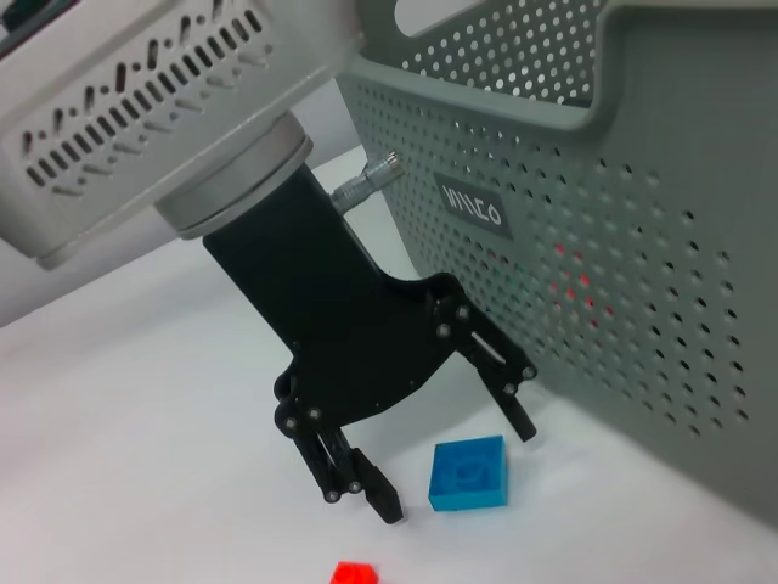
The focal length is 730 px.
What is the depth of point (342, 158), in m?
0.689
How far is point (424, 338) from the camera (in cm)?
27.8
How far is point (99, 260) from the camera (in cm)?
67.2
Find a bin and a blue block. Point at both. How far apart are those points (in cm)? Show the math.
Bin: pixel (633, 207), depth ≈ 21.8 cm
Blue block: pixel (469, 472), depth ≈ 31.7 cm
Offset in the image plane ≈ 10.9 cm
Depth offset = 31.7 - 21.8 = 9.9 cm
Total distance = √(offset in the image plane² + depth offset²) = √(10.9² + 9.9²) = 14.7 cm
